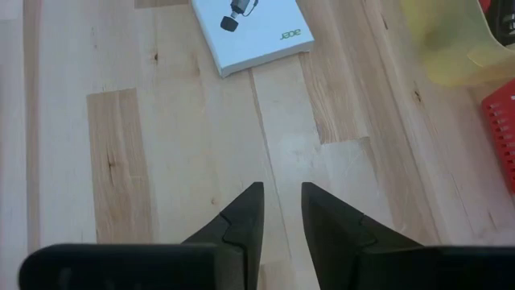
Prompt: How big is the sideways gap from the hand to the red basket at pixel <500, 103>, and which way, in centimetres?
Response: right by 18.8

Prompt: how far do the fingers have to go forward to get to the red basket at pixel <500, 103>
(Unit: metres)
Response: 0.117

